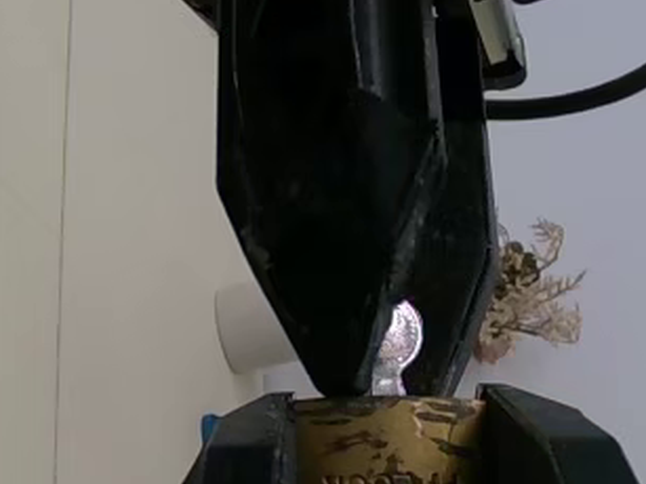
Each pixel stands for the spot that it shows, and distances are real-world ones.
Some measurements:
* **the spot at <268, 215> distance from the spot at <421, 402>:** 1 inch
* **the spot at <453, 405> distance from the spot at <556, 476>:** 1 inch
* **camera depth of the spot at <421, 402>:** 4 inches
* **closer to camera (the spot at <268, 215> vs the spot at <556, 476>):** The spot at <556, 476>
